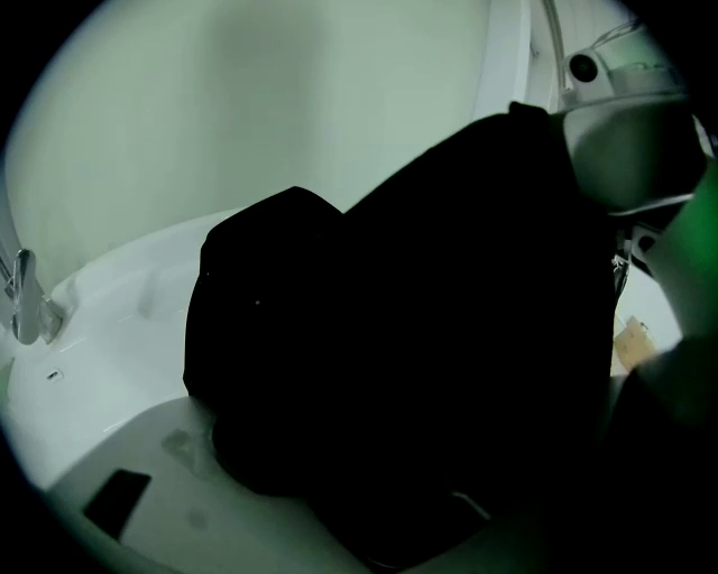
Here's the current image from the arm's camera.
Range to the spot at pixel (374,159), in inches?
16.7 inches or so.
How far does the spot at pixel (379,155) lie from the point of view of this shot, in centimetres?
Roughly 42.5 centimetres.
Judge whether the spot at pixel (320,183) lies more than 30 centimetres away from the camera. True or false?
true
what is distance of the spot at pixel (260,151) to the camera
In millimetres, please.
The spot at pixel (260,151) sits about 264 millimetres away.
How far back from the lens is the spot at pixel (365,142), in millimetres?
Approximately 380 millimetres.
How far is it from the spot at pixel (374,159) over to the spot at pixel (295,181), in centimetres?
Somewhere around 24.0 centimetres.
